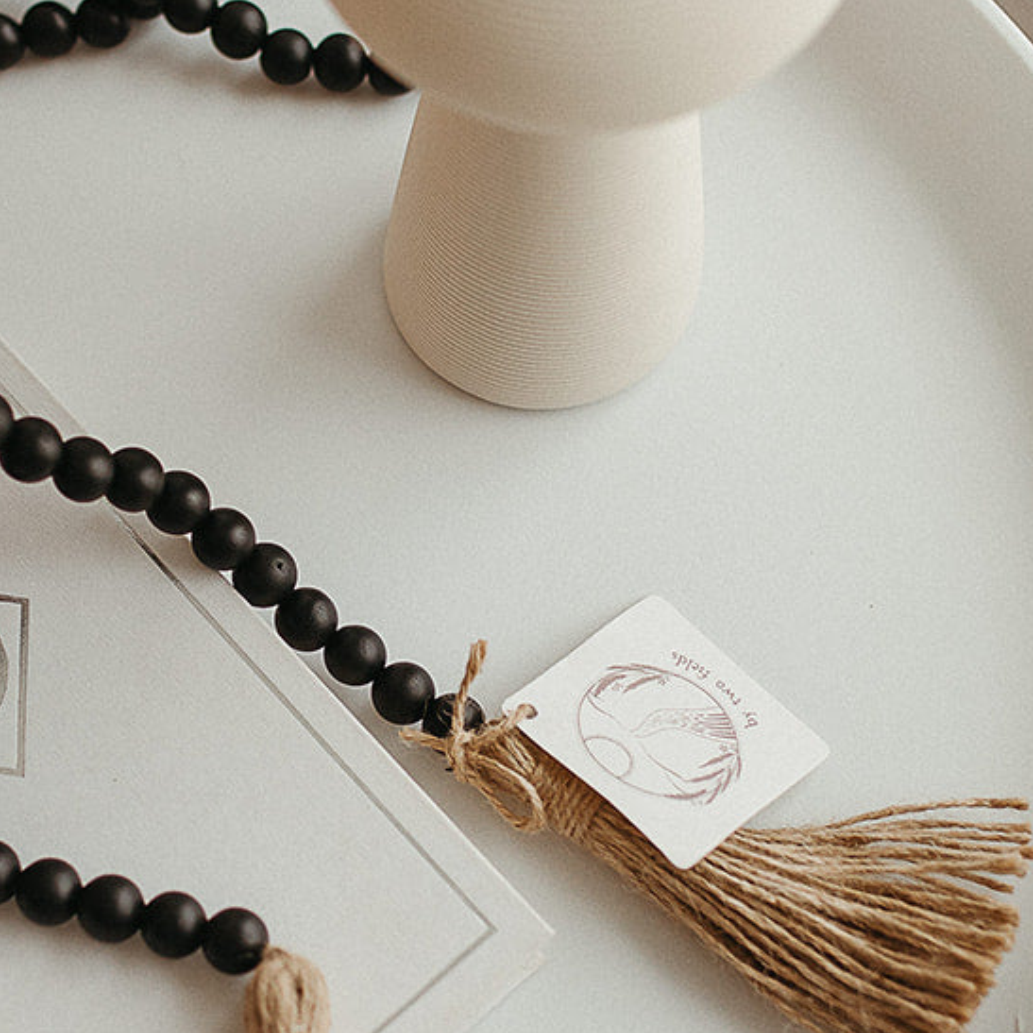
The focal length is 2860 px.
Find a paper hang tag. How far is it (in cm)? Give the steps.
Location: (669, 731)
Opposite edges: (554, 663), (780, 794)
Span in the image = sqrt((780 - 554)**2 + (794 - 663)**2) = 261 px
Real span ~ 6.5 cm
Distance = focal length * real span / span in the image = 2860 * 6.5 / 261 = 71.2 cm
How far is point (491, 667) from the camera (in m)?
0.728
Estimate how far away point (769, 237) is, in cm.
78.9
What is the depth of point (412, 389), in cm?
76.3
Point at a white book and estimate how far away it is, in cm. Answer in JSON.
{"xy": [44, 773], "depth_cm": 70.0}
